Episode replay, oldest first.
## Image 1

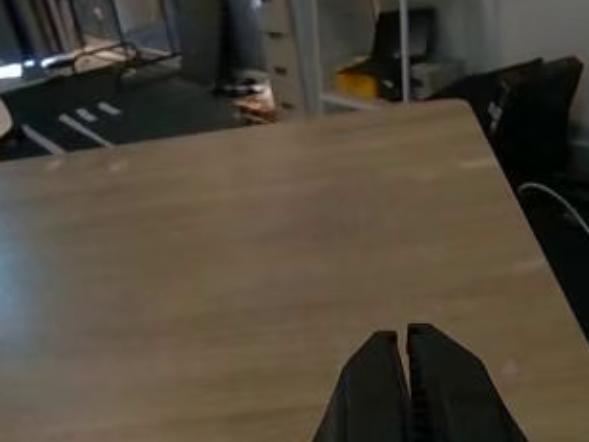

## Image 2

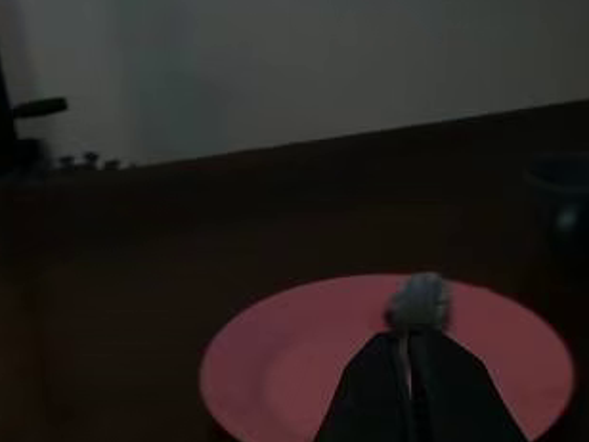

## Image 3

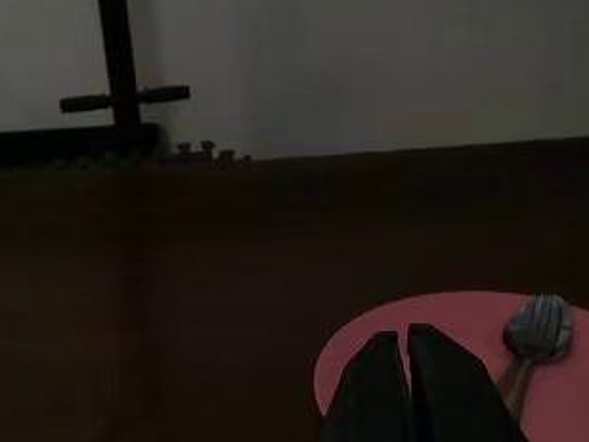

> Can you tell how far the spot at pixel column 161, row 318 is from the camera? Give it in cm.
The depth is 51.8 cm.
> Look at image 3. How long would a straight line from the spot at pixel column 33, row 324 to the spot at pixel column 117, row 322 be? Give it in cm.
~5.5 cm
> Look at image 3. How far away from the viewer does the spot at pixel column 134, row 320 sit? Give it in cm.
Roughly 51.7 cm.
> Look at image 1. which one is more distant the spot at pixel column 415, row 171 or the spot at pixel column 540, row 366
The spot at pixel column 415, row 171 is deeper.
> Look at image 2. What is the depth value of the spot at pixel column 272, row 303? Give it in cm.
50.6 cm or so.
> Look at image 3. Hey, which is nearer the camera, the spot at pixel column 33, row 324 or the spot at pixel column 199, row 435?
The spot at pixel column 199, row 435 is closer.
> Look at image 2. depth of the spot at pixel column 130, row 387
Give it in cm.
The camera is 45.8 cm from the spot at pixel column 130, row 387.
